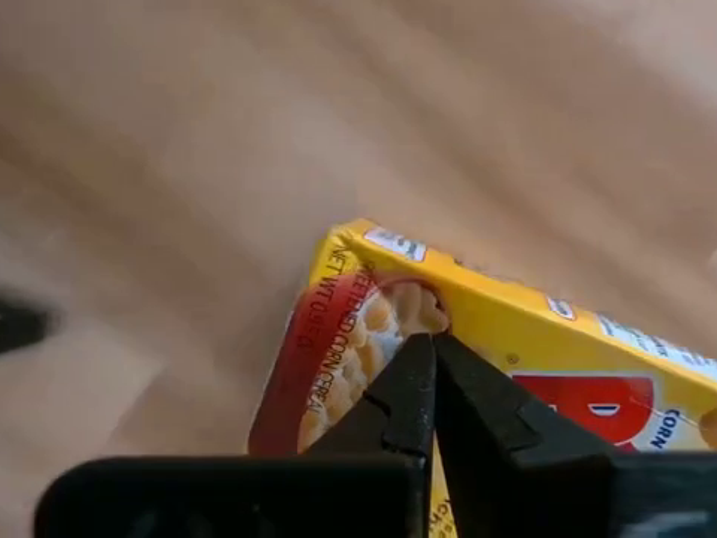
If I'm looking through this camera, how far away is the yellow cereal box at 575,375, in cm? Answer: It's about 11.6 centimeters away.
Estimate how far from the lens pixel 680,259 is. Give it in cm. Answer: Approximately 13.0 centimeters.
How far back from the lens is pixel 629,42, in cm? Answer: It's 12.6 centimeters away.
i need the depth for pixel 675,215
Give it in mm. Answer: The depth is 129 millimeters.
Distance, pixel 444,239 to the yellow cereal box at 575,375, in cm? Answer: ~5.1 centimeters
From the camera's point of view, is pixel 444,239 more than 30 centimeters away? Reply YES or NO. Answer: NO.
